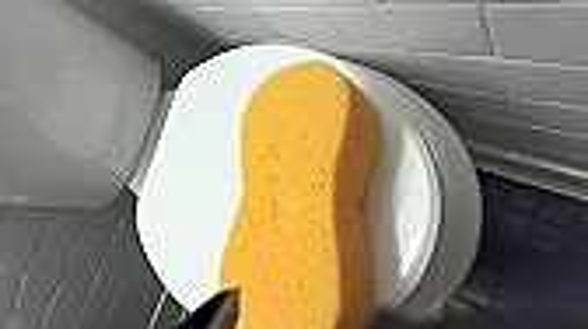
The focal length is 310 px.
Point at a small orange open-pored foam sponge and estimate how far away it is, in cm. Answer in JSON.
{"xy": [295, 260], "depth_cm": 22.5}
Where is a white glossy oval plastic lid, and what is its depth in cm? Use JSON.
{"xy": [190, 194], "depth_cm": 47.8}
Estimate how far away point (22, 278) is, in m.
0.71
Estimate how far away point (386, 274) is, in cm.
24.8
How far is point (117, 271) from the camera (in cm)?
87.5
